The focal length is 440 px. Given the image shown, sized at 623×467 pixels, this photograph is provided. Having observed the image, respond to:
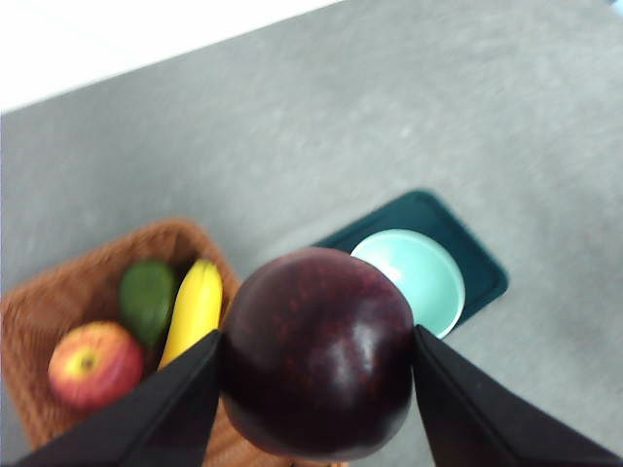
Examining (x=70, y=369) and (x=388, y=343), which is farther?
(x=70, y=369)

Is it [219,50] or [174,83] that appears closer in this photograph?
[174,83]

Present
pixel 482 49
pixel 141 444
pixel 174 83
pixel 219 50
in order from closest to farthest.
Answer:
pixel 141 444 → pixel 174 83 → pixel 219 50 → pixel 482 49

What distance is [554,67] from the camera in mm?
716

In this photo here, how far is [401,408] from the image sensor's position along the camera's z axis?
11.1 centimetres

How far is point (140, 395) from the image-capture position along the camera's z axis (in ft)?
0.286

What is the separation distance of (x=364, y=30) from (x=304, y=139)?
0.253 m

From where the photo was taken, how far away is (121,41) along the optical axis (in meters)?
0.566

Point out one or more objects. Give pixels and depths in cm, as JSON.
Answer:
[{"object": "plum", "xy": [319, 367], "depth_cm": 10.1}]

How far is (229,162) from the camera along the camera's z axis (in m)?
0.556

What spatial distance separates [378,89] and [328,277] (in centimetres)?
58.6

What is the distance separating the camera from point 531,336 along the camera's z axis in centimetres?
49.1

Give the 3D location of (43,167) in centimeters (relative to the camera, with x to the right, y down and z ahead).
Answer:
(-32.5, -7.8, 52.4)

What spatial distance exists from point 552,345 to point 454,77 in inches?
16.25

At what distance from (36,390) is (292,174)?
34.5 centimetres

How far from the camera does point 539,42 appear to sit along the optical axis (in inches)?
29.27

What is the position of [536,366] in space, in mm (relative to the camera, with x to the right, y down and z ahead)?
(233, 141, 475)

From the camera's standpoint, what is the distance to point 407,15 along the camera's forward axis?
0.741 m
